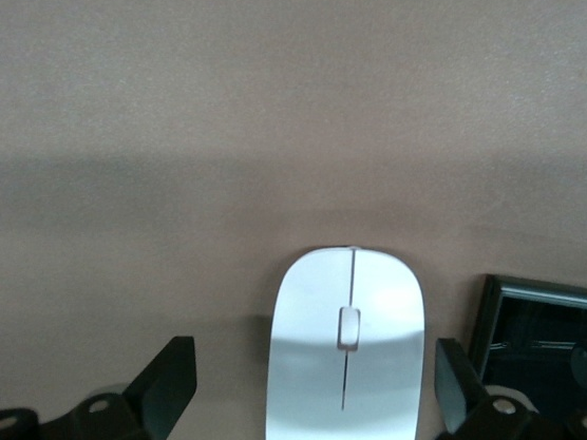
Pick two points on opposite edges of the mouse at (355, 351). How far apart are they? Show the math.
Actual size ≈ 5.6 cm
Edge pixels: (269, 351), (422, 351)
Apparent size = 422 - 269 = 153 px
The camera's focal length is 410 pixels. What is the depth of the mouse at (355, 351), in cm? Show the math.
Distance from the camera = focal length · actual size / apparent size = 410 · 5.6 / 153 = 15.0 cm
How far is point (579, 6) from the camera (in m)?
0.147
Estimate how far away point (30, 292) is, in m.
0.169
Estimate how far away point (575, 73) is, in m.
0.150
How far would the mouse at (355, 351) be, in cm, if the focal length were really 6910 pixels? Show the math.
Distance from the camera = focal length · actual size / apparent size = 6910 · 5.6 / 153 = 252.9 cm
